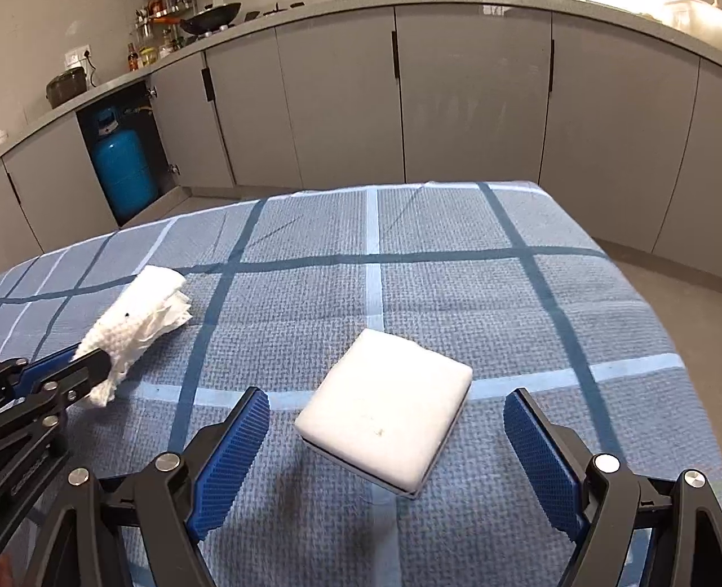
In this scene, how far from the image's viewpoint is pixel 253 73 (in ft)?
3.447

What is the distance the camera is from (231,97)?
1.158 m

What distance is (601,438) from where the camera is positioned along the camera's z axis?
0.398 ft

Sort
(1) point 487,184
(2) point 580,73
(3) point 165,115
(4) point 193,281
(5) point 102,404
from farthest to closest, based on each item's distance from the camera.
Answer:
(3) point 165,115 > (2) point 580,73 > (1) point 487,184 > (4) point 193,281 > (5) point 102,404

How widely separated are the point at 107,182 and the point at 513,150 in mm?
1796

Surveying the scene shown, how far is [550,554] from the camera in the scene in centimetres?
9.1

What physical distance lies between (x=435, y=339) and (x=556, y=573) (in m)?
0.131

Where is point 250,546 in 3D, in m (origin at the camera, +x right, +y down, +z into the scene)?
(-0.048, 0.104, 0.111)

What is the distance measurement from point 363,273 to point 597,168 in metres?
0.914

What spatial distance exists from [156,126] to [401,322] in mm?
1954

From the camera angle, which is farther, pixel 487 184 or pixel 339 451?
pixel 487 184

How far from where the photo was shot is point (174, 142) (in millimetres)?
1455

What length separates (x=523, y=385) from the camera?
0.151 metres

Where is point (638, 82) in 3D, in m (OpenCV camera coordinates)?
(0.689, -0.550, 0.543)

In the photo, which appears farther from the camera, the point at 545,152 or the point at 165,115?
the point at 165,115

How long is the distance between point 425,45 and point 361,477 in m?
1.010

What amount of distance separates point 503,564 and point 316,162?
1.282 meters

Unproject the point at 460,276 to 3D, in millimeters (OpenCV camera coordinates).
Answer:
(64, -11, 217)

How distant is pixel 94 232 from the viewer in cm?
125.0

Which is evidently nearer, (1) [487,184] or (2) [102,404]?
(2) [102,404]

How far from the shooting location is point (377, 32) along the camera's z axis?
79.7 centimetres

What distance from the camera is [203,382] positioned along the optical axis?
0.578 feet

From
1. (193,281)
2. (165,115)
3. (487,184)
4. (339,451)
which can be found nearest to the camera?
(339,451)
